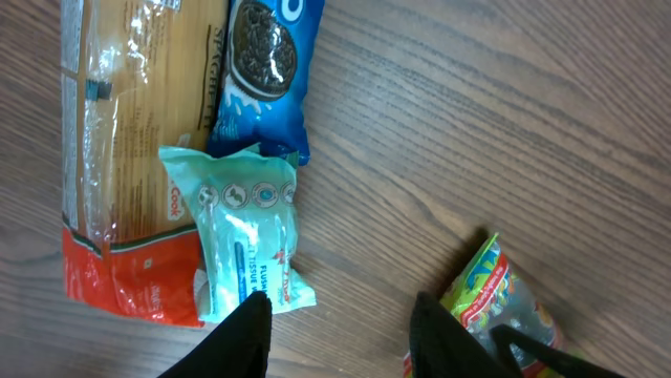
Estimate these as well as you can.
> Which lies at a smaller distance from the gripper's fingertips, the teal packet or the blue Oreo pack at (274,25)?
the teal packet
> In the camera image, is the orange cracker pack at (143,45) up or down from the teal packet?
up
> i'm wondering: would 7 cm forward leave the fingertips short of the orange cracker pack at (143,45)? Write 1 for yes and 0 for no.
1
> The orange cracker pack at (143,45) doesn't move. Which way, right or left, does the blue Oreo pack at (274,25) need to travel in the image to reach it?
left
